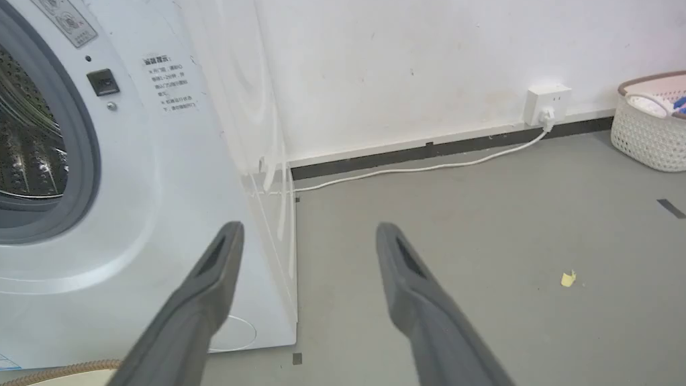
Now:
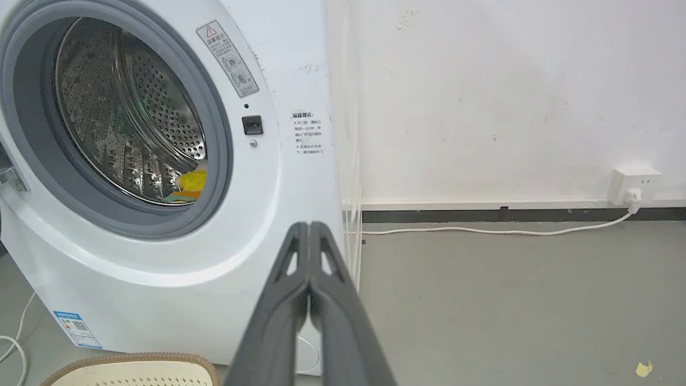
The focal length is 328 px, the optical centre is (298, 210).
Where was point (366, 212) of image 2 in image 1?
[295, 169]
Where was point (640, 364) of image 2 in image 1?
[564, 275]
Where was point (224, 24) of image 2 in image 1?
out of view
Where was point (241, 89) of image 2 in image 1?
[75, 37]
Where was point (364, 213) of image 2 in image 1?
[293, 170]
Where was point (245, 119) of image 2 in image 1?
[91, 76]
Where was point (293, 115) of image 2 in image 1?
[145, 61]
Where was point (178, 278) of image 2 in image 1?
[78, 279]
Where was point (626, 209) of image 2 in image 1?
[541, 128]
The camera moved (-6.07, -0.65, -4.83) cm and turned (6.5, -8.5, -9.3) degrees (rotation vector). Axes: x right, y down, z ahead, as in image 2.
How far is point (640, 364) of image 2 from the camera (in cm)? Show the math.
Match in image 1: (564, 275)
Lens distortion: too large to triangulate
Depth ≈ 54.1 cm
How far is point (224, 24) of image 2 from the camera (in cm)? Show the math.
Match in image 1: out of view, so can't triangulate
Depth ≈ 33.5 cm
